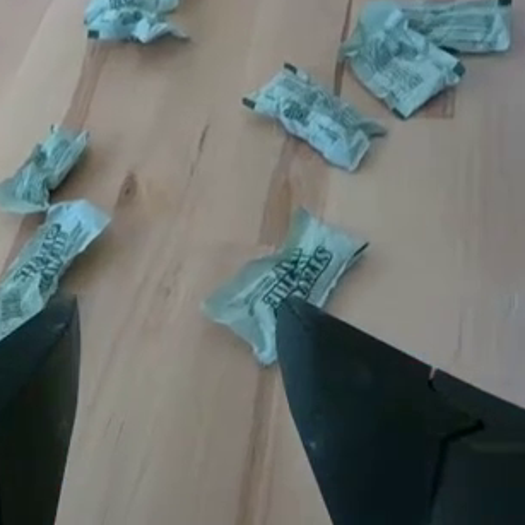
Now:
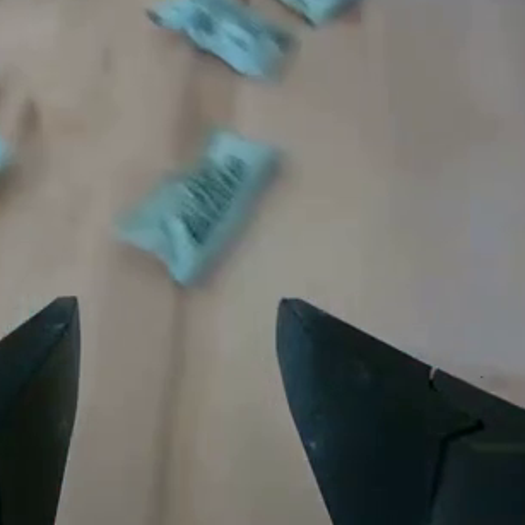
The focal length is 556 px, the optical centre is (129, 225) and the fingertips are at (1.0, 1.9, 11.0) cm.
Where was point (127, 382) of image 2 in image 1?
[208, 457]
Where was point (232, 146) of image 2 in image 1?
[319, 233]
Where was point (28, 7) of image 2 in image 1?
[132, 85]
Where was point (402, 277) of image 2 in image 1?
[485, 380]
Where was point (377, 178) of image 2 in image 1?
[463, 277]
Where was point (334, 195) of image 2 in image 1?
[418, 290]
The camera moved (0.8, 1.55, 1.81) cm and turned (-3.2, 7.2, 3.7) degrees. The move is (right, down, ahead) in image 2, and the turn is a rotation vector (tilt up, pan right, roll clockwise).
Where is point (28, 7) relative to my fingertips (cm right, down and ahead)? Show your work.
Match in image 1: (132, 85)
Lens distortion: small
Without the rotation = (132, 85) rotated by (3.2, -7.2, -3.7) degrees = (51, 53)
Shift in y = 53 - 7 = 46 px
Pixels from centre = 53 - 225 = -172 px
Depth = (focal length * move down - pixels from centre * move ahead) / shift = (556 * 1.55 - (-172) * 1.81) / 46 = (861.8 - (-311.32)) / 46 = 1173.12 / 46 = 25.5 cm
Right of the camera = (x - centre x) * depth / focal length = (28 - 129) * 25.5 / 556 = -4.6 cm
Down from the camera = (y - centre y) * depth / focal length = (7 - 225) * 25.5 / 556 = -10.0 cm
Offset = (right, down, depth) - fingertips = (-4.6, -10.0, 25.5) - (1.0, 1.9, 11.0) = (-5.6, -11.9, 14.5) cm
Would the fingertips close on that exact spot? no
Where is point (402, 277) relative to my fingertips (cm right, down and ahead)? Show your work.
Match in image 1: (485, 380)
Lens distortion: small
Without the rotation = (485, 380) rotated by (3.2, -7.2, -3.7) degrees = (397, 319)
Shift in y = 319 - 277 = 42 px
Pixels from centre = 319 - 225 = 94 px
Depth = (focal length * move down - pixels from centre * move ahead) / shift = (556 * 1.55 - 94 * 1.81) / 42 = (861.8 - 170.14) / 42 = 691.66 / 42 = 16.5 cm
Right of the camera = (x - centre x) * depth / focal length = (402 - 129) * 16.5 / 556 = 8.1 cm
Down from the camera = (y - centre y) * depth / focal length = (277 - 225) * 16.5 / 556 = 1.5 cm
Offset = (right, down, depth) - fingertips = (8.1, 1.5, 16.5) - (1.0, 1.9, 11.0) = (7.1, -0.4, 5.5) cm
Would the fingertips close on that exact spot? no
